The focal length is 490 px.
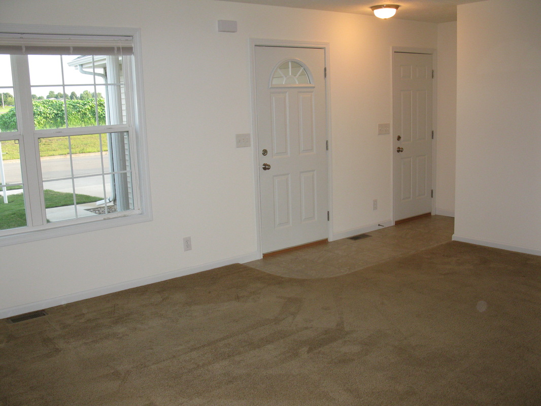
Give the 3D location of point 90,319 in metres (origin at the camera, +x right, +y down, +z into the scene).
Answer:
(-1.30, 0.84, 3.50)

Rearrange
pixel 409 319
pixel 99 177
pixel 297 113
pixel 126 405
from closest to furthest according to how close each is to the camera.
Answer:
pixel 126 405 → pixel 409 319 → pixel 99 177 → pixel 297 113

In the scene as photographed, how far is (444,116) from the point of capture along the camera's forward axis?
626 cm

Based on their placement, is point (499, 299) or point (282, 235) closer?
point (499, 299)

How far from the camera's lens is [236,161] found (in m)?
4.57

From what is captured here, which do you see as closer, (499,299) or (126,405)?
(126,405)

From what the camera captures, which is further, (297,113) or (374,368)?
(297,113)

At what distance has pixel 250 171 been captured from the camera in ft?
15.4

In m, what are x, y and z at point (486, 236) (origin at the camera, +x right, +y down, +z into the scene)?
(2.21, 0.34, 4.96)

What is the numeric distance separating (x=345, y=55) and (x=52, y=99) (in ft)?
10.0

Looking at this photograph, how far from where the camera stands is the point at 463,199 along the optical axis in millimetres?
5102

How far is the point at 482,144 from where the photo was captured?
4.88m

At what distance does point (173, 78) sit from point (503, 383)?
128 inches

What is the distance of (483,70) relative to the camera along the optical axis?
4.77 metres

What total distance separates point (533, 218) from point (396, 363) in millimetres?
2683

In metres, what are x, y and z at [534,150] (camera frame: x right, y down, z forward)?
(2.46, -0.49, 4.53)

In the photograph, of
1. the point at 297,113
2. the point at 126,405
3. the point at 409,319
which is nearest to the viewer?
the point at 126,405

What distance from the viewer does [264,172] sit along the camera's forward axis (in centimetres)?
479

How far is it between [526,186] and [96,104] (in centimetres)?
394

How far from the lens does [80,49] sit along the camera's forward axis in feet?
11.9

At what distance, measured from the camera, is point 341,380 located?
2.61 m

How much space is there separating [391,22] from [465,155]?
1.82 meters

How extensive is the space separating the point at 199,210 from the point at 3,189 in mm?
1560
